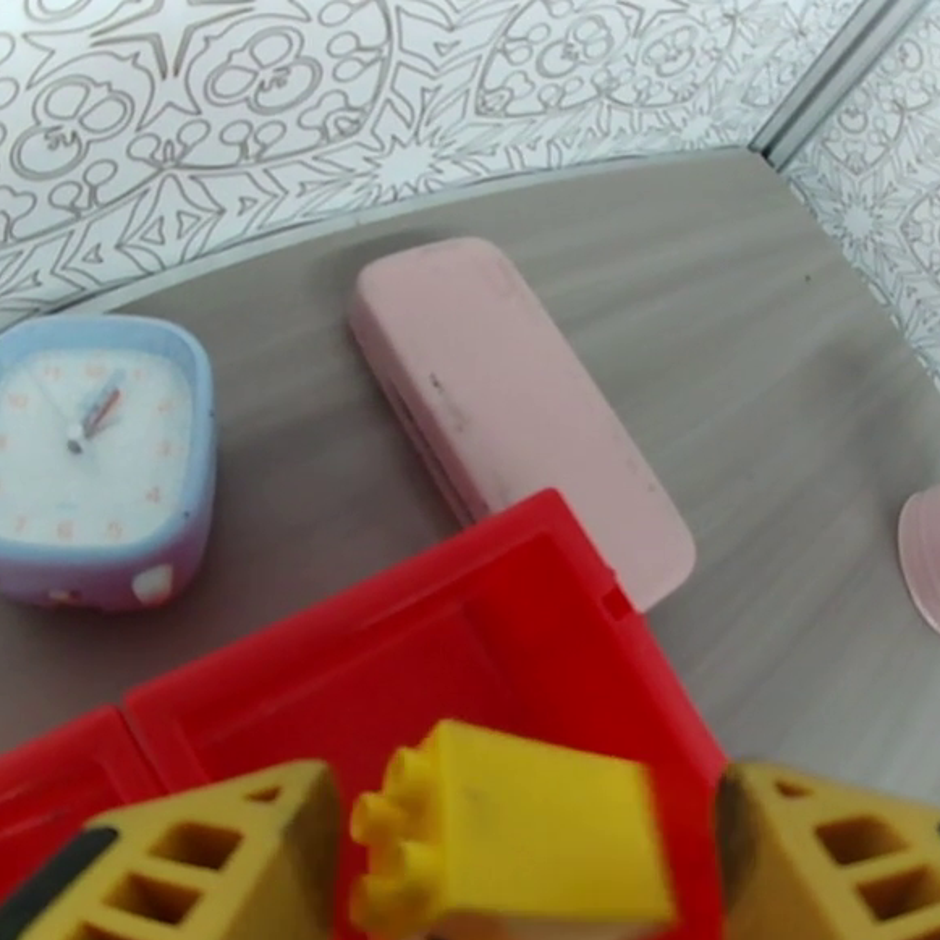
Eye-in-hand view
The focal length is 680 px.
> Which object is closer to the gripper's fingertips, the pink case located at x=489, y=387 or the yellow lego located at x=515, y=848?
yellow lego
> Do your fingertips sit left of the small blue clock located at x=80, y=466?
nope
> Which way does the small blue clock located at x=80, y=466 need to move relative to the camera to reach the yellow lego located at x=515, y=848, farther or closer?
closer
> Vertically in the image, from the yellow lego located at x=515, y=848 to the small blue clock located at x=80, y=466: up or down?
up
